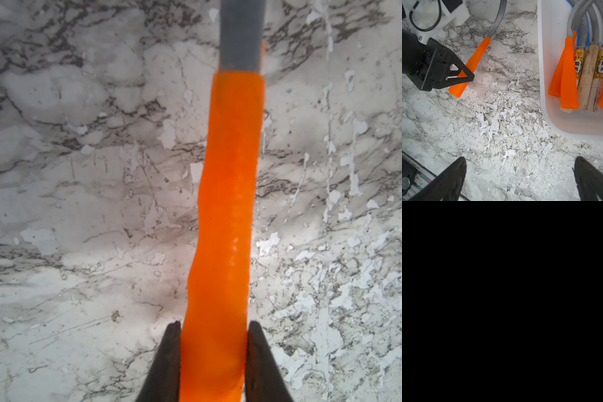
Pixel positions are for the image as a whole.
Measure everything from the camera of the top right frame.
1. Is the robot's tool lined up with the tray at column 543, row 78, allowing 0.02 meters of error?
no
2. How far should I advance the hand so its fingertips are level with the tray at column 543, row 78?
0.131 meters
